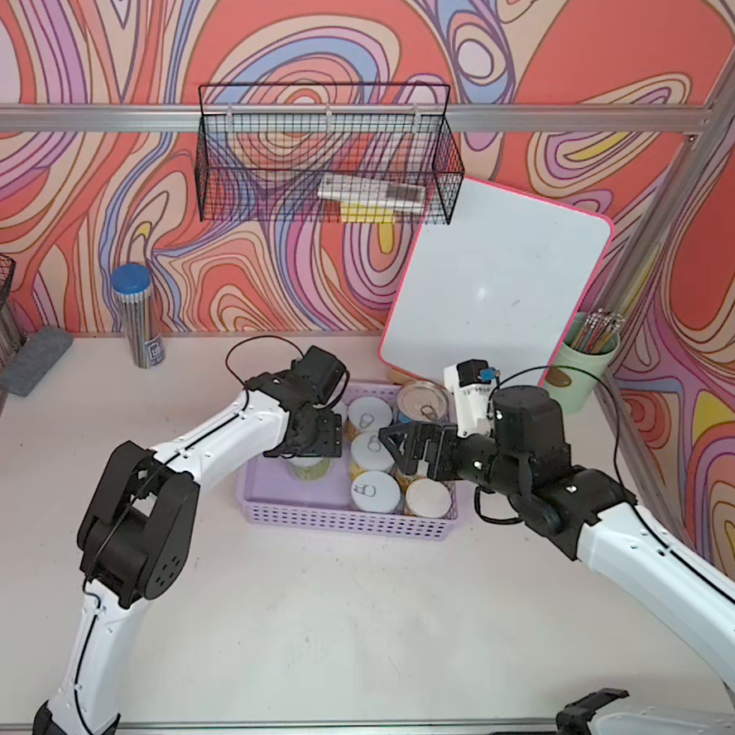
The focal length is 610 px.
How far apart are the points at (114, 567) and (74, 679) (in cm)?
13.7
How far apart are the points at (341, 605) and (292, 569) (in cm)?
8.9
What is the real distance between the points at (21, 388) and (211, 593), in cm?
53.1
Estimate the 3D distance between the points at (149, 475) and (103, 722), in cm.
28.4
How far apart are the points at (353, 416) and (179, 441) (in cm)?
47.7
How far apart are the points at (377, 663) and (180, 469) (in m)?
0.467
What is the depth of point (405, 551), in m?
0.942
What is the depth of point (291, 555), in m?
0.939
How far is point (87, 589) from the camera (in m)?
0.590
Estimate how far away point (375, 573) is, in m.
0.917
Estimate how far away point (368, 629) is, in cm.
86.3
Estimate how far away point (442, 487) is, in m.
0.926
